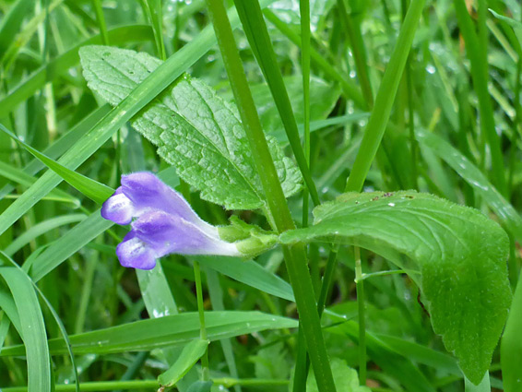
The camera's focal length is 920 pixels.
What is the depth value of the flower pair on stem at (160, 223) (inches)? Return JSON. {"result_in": 5.2}
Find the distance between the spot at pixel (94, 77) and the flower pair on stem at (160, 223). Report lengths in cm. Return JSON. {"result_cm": 3.7}
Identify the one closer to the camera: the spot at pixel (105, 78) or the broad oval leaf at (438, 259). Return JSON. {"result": "broad oval leaf at (438, 259)"}
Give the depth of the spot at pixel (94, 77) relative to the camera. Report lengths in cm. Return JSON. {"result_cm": 15.6}
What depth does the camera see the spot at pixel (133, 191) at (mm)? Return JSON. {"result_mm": 136}
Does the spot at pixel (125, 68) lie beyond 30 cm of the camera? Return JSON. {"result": false}
